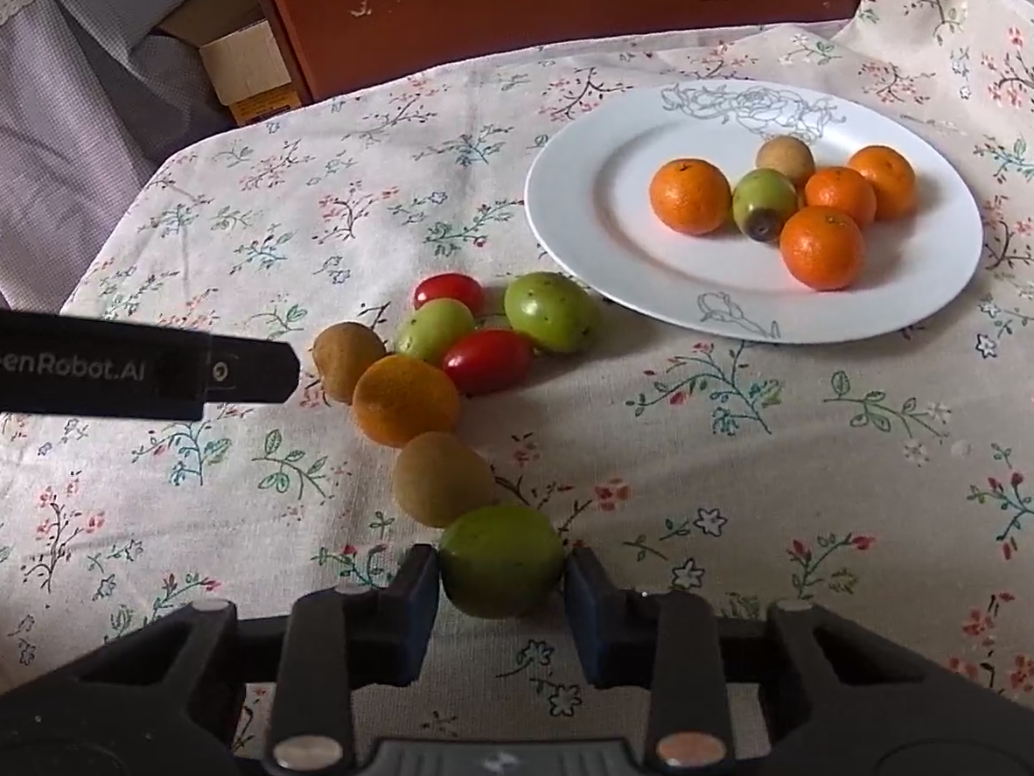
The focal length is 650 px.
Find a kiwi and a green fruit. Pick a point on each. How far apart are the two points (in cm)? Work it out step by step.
Kiwi: at (344, 351), depth ≈ 22.4 cm
Green fruit: at (499, 555), depth ≈ 13.5 cm
Difference across the image ≈ 7.5 cm
Depth difference = 22.4 - 13.5 = 8.9 cm
Total distance = √(difference across the image² + depth difference²) = √(7.5² + 8.9²) = 11.6 cm
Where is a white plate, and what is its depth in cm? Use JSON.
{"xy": [723, 283], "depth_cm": 22.8}
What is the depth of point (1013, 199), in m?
0.23
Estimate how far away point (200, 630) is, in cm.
7.9
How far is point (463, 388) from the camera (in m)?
0.22
